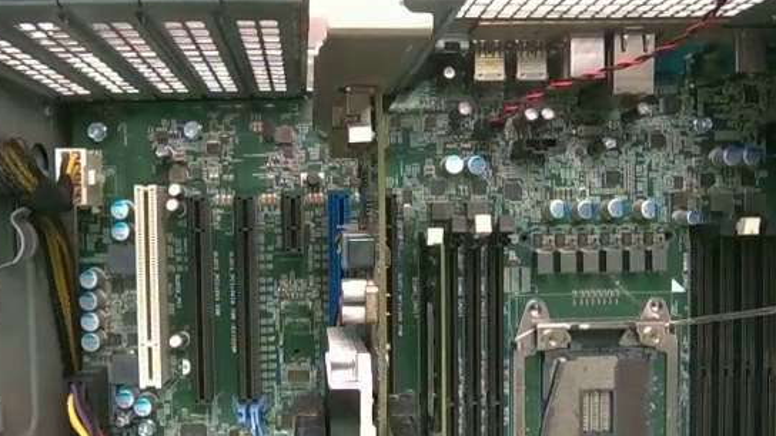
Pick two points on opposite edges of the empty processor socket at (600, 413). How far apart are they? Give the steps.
True span: about 4.8 cm
Opposite edges: (544, 413), (649, 413)
Apparent span = 649 - 544 = 105 px
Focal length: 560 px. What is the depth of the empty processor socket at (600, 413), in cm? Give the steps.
Depth = focal length * true span / apparent span = 560 * 4.8 / 105 = 25.6 cm
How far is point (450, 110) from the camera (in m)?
0.25
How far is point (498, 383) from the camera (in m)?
0.25
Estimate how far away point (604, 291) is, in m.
0.25
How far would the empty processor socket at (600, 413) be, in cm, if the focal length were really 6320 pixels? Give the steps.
Depth = focal length * true span / apparent span = 6320 * 4.8 / 105 = 288.9 cm
